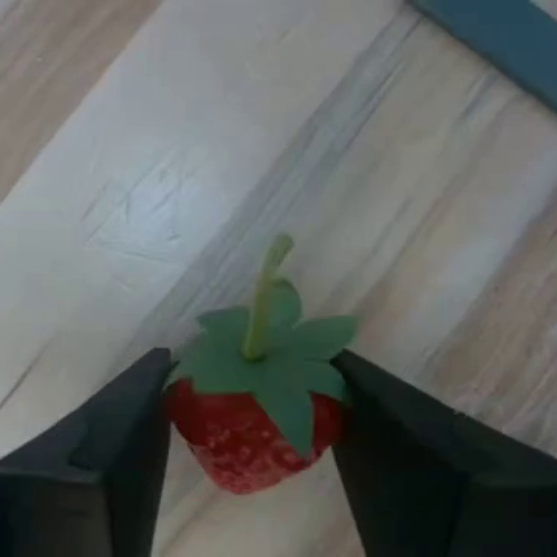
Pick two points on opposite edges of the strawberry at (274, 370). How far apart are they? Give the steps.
Actual size ~ 3.8 cm
Edges: (194, 451), (326, 319)
Size in pixels = sqrt((326 - 194)**2 + (451 - 319)**2) = 187 px
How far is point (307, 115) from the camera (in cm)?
10.6
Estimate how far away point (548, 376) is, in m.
0.101
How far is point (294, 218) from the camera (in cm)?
10.6
